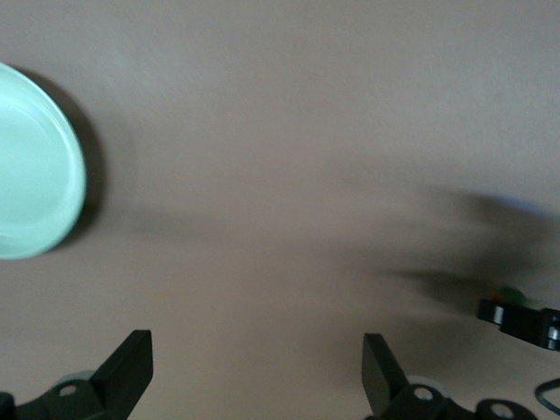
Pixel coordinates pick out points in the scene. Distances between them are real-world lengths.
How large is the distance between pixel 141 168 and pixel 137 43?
121 millimetres

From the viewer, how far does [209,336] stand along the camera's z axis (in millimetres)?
424

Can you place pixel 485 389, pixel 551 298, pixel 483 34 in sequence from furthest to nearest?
pixel 485 389 → pixel 551 298 → pixel 483 34

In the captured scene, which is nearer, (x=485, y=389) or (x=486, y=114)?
(x=486, y=114)

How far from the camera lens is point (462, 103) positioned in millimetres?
350

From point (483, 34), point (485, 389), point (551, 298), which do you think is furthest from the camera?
point (485, 389)

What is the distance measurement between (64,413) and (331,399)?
412 mm

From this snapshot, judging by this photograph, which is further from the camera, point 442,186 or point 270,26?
point 442,186

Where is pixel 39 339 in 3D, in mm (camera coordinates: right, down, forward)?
(-297, 160, 434)

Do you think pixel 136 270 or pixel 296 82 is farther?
pixel 136 270

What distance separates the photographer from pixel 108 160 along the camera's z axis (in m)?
0.375

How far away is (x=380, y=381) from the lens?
0.121m

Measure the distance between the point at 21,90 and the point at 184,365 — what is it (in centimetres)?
34.8

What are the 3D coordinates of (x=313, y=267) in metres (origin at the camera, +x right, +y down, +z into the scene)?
(0.037, 0.064, 0.398)

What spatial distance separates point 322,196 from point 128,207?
209 mm

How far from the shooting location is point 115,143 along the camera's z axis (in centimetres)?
37.1

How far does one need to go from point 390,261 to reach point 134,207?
0.287 m

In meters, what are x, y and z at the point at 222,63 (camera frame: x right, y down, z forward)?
(-0.055, -0.142, 0.349)

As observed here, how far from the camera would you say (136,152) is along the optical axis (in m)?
0.372

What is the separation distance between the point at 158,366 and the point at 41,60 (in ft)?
1.185

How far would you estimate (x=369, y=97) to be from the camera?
352mm

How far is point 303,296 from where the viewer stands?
1.336ft

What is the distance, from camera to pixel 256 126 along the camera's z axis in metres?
0.362
